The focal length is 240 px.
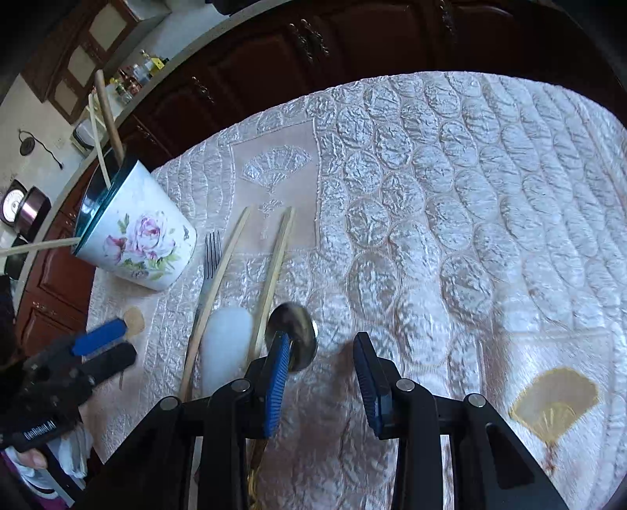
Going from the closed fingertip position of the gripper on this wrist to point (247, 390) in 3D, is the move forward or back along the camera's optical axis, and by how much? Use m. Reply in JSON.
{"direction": "back", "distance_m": 0.054}

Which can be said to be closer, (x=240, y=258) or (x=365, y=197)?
(x=365, y=197)

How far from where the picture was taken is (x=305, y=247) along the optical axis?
6.77 inches

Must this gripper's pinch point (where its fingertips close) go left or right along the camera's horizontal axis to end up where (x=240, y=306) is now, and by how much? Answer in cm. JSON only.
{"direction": "left", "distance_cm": 5.7}

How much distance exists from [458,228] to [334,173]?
107 millimetres

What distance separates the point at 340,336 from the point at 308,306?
28 mm

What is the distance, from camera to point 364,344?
10.6cm

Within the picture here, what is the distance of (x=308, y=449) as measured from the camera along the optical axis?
10.8 centimetres

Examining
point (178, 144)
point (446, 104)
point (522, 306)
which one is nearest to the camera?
point (522, 306)

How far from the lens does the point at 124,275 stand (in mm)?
194

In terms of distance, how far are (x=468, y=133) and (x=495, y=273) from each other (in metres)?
0.119

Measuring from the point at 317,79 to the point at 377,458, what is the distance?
2.923ft

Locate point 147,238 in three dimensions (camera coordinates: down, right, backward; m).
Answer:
(-0.037, -0.157, -0.184)

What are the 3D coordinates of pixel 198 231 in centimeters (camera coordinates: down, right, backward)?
(-5.3, -13.0, -24.4)

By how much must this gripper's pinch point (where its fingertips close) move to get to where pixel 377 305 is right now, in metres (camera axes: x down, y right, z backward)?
(-0.022, 0.034, -0.003)

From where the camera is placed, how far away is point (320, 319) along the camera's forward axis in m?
0.143

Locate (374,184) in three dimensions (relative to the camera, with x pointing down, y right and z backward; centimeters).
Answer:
(-7.1, 4.4, -17.0)

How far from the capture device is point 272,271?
0.571 feet

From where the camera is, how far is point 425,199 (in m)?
0.150

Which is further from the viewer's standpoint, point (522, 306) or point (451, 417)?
point (522, 306)

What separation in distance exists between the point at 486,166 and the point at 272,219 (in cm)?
18.1

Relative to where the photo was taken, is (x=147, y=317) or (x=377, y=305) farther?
(x=147, y=317)

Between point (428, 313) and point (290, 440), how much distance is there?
104 millimetres

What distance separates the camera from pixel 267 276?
0.571 feet

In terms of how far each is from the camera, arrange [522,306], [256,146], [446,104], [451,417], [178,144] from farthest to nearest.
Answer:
[178,144], [256,146], [446,104], [522,306], [451,417]

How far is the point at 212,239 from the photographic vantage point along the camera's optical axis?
22.3 centimetres

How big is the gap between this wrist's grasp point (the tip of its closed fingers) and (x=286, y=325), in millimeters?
23
